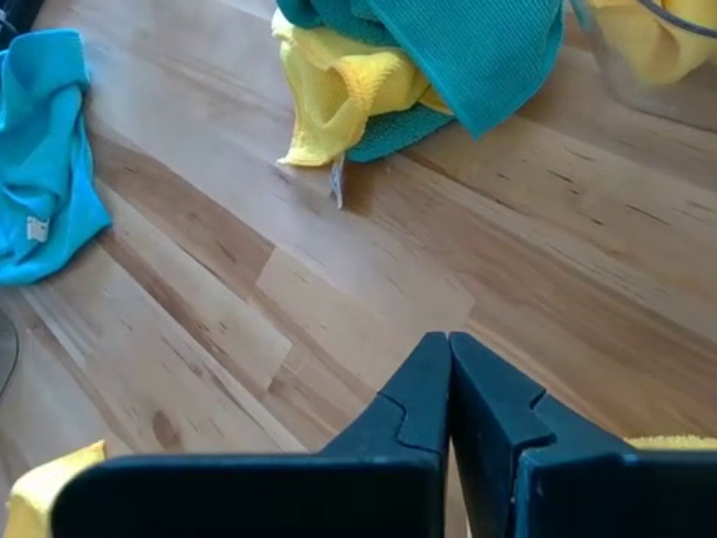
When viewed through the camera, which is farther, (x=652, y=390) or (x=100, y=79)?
(x=100, y=79)

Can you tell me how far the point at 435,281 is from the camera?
10.32 inches

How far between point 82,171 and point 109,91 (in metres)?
0.08

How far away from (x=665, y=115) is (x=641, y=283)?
8.1 centimetres

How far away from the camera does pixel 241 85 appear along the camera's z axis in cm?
37.1

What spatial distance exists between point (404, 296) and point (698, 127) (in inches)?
6.52

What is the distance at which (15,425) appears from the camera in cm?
44.3

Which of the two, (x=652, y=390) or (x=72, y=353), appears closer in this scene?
(x=652, y=390)

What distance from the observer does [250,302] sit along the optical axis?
32.9cm

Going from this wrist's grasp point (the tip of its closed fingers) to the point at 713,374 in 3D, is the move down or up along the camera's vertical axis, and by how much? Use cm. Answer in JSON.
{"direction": "down", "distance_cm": 2.6}

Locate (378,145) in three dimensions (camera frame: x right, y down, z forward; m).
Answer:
(0.012, -0.071, 0.278)

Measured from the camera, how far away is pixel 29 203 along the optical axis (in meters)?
0.45

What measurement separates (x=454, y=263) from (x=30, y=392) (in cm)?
39.4

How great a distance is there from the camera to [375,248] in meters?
0.29

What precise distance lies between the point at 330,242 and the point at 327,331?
0.05 meters

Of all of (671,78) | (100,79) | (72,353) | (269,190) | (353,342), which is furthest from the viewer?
(100,79)

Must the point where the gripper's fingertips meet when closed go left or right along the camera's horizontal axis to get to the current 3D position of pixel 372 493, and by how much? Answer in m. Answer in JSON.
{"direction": "left", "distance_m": 0.020}

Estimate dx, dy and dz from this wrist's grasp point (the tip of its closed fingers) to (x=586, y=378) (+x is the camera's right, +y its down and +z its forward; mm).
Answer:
(84, 32, 107)

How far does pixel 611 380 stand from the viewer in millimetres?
209

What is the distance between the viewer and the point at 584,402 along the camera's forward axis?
21.3 centimetres

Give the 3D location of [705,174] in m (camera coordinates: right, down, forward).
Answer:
(0.156, -0.043, 0.202)

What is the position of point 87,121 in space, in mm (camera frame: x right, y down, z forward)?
(-248, -136, 469)

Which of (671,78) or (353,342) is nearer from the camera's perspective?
(671,78)

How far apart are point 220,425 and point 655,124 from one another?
12.03 inches

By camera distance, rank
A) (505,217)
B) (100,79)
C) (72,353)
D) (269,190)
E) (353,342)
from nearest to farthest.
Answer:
1. (505,217)
2. (353,342)
3. (269,190)
4. (72,353)
5. (100,79)

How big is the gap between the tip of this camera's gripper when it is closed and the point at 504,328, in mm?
142

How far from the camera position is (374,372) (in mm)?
272
